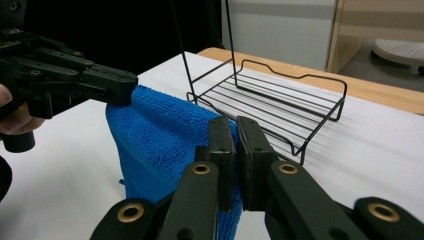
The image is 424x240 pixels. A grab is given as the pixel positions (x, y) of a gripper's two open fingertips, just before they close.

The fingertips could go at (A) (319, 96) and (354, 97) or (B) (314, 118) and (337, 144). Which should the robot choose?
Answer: B

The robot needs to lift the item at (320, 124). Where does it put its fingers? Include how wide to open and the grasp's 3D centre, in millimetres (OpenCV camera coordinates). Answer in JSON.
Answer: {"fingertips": [[310, 124], [339, 140]], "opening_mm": 45, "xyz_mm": [155, 16, 297]}

